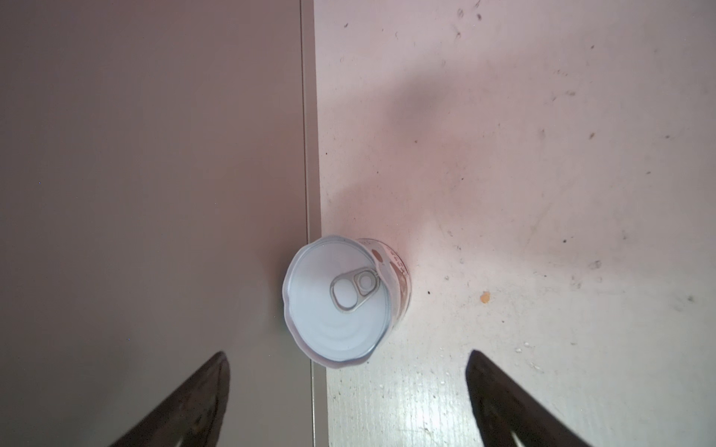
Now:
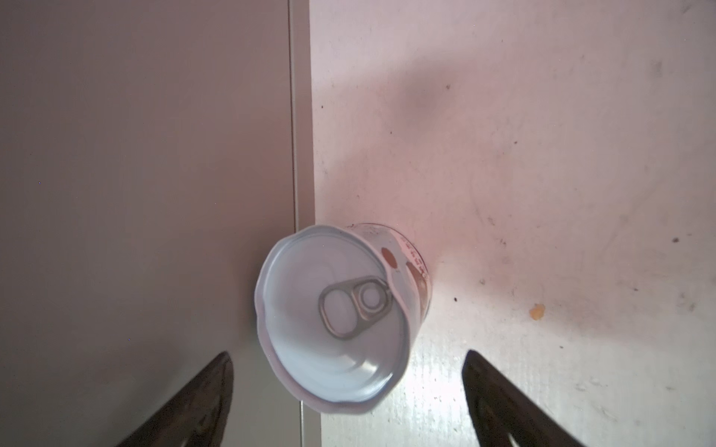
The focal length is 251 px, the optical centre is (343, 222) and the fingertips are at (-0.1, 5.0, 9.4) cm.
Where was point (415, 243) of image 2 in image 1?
[397, 251]
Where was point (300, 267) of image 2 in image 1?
[316, 265]
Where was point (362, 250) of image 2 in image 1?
[359, 250]
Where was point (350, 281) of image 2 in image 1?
[351, 272]
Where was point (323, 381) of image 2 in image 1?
[332, 346]
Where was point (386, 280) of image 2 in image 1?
[375, 269]
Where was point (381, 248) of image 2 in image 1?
[372, 249]
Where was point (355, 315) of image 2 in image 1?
[355, 294]
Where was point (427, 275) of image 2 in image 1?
[406, 274]
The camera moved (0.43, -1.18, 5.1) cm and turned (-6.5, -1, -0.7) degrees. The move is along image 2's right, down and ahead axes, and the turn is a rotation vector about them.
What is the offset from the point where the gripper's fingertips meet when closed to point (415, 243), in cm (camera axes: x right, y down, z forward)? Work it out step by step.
Match in image 1: (397, 251)
Lens distortion: small
Without the rotation = (397, 251) rotated by (6.5, 1, 0.7) degrees = (401, 223)
Shift in y = 223 - 243 = -20 px
Pixels from centre = 223 - 222 = 1 px
Depth = (focal length · move down - pixels from centre · move ahead) / shift = (251 · (-1.18) - 1 · 5.1) / (-20) = (-296.18 - 5.1) / (-20) = -301.28 / (-20) = 15.1 cm
Right of the camera ≈ 4.3 cm
Down from the camera ≈ 1.1 cm
Offset = (right, down, depth) - fingertips = (4.3, 1.1, 15.1) - (-0.1, 5.0, 9.4) = (4.4, -3.9, 5.7) cm
Would closing now pinch that exact spot? no
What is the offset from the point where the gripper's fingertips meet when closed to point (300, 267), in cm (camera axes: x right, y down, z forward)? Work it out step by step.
Match in image 1: (316, 265)
Lens distortion: small
Without the rotation = (316, 265) rotated by (6.5, 1, 0.7) degrees = (320, 236)
Shift in y = 236 - 267 = -31 px
Pixels from centre = 236 - 222 = 14 px
Depth = (focal length · move down - pixels from centre · move ahead) / shift = (251 · (-1.18) - 14 · 5.1) / (-31) = (-296.18 - 71.4) / (-31) = -367.58 / (-31) = 11.9 cm
Right of the camera = (x - centre x) · depth / focal length = (300 - 343) · 11.9 / 251 = -2.0 cm
Down from the camera = (y - centre y) · depth / focal length = (267 - 222) · 11.9 / 251 = 2.1 cm
Offset = (right, down, depth) - fingertips = (-2.0, 2.1, 11.9) - (-0.1, 5.0, 9.4) = (-1.9, -2.9, 2.5) cm
Would closing now pinch that exact spot? no
